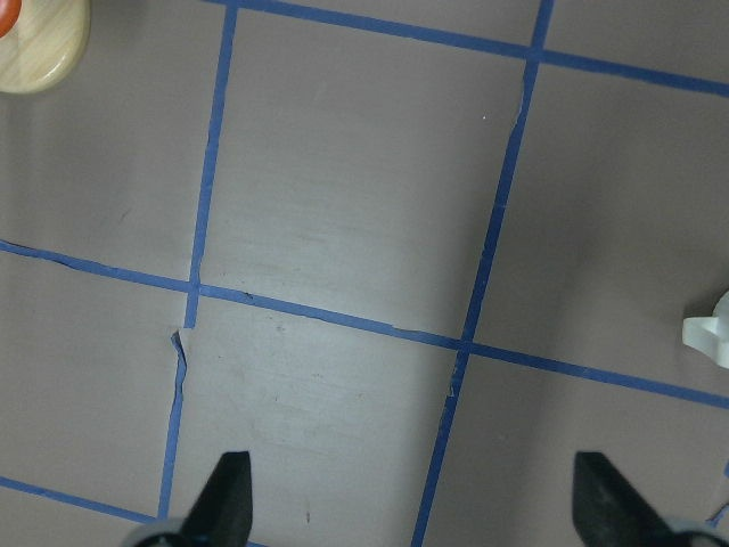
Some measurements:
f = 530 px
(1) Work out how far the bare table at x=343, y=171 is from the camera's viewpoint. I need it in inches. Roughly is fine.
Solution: 17
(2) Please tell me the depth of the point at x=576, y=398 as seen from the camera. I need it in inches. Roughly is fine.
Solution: 18
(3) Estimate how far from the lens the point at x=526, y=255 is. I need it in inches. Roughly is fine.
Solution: 17
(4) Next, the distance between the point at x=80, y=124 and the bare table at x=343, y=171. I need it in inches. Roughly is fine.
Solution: 9
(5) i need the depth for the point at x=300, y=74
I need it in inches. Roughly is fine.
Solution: 17
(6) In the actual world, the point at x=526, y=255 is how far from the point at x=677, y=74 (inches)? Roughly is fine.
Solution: 7
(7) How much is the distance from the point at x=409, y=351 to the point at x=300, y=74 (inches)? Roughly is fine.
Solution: 10
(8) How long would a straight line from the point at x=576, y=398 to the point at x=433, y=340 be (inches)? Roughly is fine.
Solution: 5
